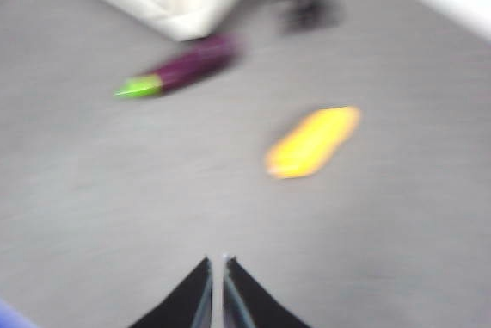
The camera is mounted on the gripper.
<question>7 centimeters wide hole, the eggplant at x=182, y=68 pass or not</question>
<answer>yes</answer>
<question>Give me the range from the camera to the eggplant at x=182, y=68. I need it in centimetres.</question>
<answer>~49.6 centimeters</answer>
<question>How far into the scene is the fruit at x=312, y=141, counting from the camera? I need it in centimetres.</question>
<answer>~47.8 centimeters</answer>
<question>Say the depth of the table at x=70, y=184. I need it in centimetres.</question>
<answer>~43.8 centimeters</answer>
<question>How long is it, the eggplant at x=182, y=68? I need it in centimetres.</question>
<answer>~15.6 centimeters</answer>
